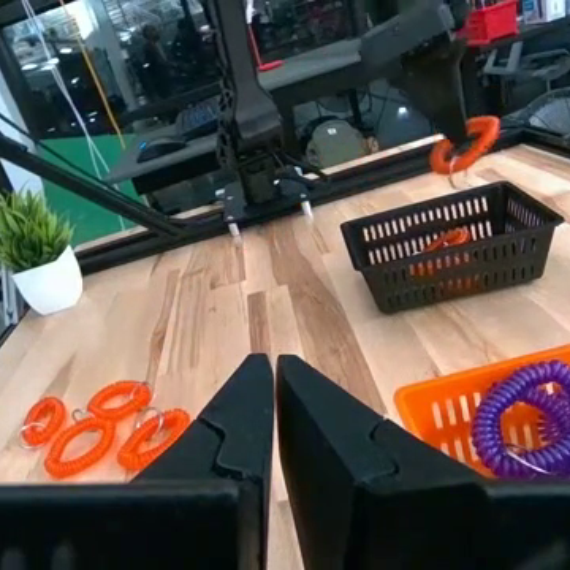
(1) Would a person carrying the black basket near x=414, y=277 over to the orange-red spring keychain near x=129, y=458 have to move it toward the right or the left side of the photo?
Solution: left
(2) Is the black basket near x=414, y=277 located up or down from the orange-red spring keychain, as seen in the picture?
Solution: up
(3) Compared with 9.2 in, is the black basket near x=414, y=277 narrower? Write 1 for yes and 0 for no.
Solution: 1
